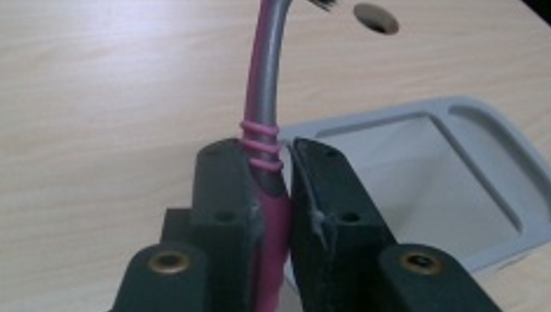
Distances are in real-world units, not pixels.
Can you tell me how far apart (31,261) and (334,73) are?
0.278 m

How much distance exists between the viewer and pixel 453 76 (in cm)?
48.5

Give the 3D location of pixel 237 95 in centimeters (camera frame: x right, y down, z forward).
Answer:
(-2.9, -4.5, 37.5)

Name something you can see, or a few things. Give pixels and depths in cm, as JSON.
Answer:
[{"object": "tub", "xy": [481, 165], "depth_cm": 23.0}]

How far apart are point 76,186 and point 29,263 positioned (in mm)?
53

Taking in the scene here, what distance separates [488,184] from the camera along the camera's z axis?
0.227 meters

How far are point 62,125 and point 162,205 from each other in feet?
0.272

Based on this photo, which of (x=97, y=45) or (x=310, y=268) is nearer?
(x=310, y=268)

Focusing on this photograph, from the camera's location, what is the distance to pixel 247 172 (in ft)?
0.309

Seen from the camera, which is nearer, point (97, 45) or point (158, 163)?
point (158, 163)

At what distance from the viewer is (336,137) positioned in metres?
0.222

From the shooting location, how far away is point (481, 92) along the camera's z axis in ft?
1.586

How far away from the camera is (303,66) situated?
1.383 ft

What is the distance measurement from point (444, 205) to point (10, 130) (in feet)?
0.807

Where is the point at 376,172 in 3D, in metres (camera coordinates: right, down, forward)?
(0.051, 0.008, 0.272)

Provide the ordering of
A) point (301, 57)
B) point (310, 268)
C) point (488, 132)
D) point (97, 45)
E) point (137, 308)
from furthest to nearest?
1. point (301, 57)
2. point (97, 45)
3. point (488, 132)
4. point (310, 268)
5. point (137, 308)

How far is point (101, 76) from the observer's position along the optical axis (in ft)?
1.120

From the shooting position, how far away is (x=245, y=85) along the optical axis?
15.10 inches
